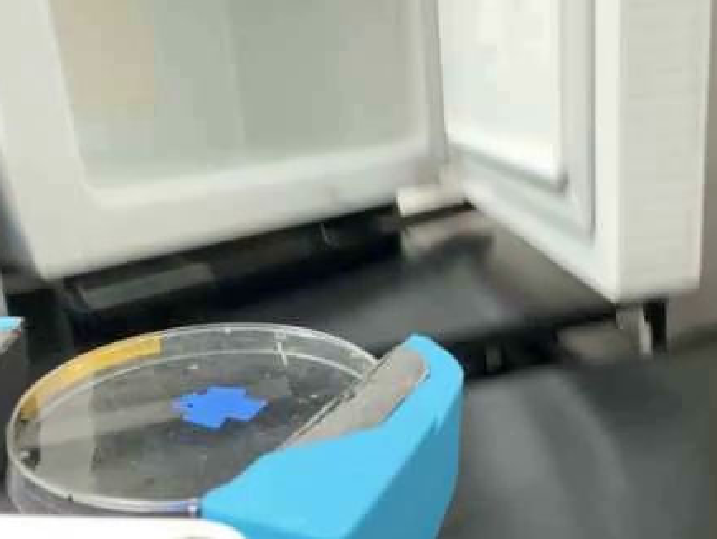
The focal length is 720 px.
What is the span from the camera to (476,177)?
49.5 cm

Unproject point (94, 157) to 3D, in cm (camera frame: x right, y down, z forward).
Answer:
(-15.8, -6.7, 45.8)

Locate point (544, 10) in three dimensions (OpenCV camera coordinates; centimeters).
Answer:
(7.9, -11.0, 30.5)

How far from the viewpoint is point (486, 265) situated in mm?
458

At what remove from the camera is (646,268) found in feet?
0.824

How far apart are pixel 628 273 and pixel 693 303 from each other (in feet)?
0.644

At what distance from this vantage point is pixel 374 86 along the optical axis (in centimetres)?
58.7

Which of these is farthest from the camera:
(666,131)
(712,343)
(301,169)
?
(301,169)

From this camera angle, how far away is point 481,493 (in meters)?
0.202

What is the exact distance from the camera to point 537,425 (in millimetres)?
234

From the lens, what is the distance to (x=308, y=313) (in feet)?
1.352

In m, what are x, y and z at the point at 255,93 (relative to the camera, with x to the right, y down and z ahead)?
(-0.076, -0.132, 0.553)

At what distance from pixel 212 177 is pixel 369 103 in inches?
7.26

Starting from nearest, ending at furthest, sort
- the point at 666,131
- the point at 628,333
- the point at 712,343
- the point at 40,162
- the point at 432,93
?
the point at 666,131 < the point at 712,343 < the point at 628,333 < the point at 40,162 < the point at 432,93

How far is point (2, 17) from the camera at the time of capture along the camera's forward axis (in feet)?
1.232

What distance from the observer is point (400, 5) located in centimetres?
55.1

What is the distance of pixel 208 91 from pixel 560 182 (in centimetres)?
32.1

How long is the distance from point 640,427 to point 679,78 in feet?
0.387

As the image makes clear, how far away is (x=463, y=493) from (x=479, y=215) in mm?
415

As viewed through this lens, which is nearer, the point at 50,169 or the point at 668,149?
the point at 668,149

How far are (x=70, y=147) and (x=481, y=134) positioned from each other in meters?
0.233

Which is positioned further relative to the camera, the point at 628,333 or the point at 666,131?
the point at 628,333

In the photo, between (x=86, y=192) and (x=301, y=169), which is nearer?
(x=86, y=192)
